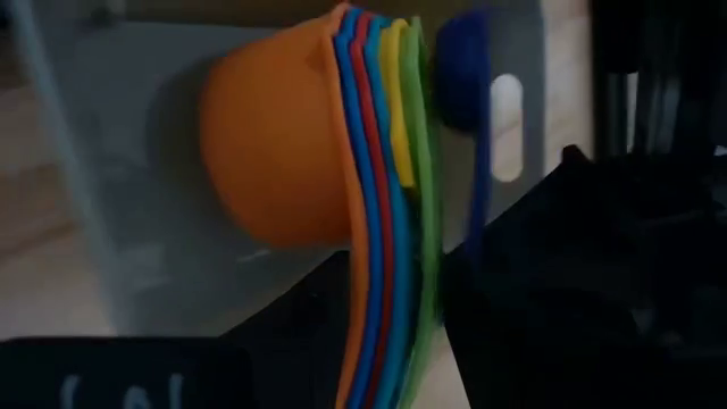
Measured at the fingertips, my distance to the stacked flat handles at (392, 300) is 14 mm.
